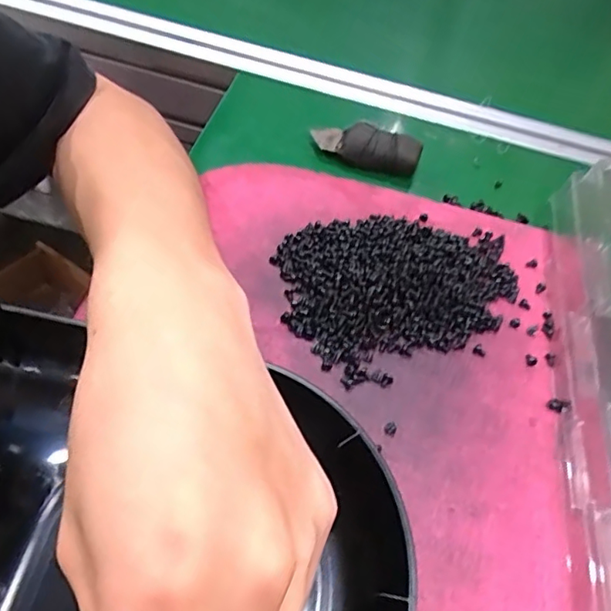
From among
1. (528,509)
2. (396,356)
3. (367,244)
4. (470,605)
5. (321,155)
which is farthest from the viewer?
(321,155)

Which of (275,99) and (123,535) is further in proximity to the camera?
(275,99)

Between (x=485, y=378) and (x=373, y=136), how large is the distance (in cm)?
17.7

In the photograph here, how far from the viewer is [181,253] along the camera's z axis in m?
0.20

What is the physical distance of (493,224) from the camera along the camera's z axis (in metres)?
0.34

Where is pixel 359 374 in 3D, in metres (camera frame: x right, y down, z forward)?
(0.026, 0.033, 0.267)

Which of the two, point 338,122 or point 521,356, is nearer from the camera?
point 521,356

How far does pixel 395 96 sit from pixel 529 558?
0.34m

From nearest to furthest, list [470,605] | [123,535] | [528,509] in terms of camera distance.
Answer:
[123,535]
[470,605]
[528,509]

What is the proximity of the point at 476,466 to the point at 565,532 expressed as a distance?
0.04m

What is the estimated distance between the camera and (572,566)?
22.9cm

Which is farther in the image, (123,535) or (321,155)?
(321,155)

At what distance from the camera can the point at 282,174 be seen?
347mm

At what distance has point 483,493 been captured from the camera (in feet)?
0.79

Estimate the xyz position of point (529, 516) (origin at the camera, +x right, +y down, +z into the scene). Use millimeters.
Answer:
(96, 91, 241)

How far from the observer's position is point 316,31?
3.525 ft

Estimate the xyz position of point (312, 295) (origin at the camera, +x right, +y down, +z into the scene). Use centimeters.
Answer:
(0.3, -0.5, 28.6)

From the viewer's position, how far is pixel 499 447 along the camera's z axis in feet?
0.84

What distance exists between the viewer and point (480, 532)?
232 mm

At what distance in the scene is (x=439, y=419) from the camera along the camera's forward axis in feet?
0.85

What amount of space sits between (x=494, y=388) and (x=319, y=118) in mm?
223

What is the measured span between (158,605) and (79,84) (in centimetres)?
27.5

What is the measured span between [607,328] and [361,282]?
12.2 centimetres
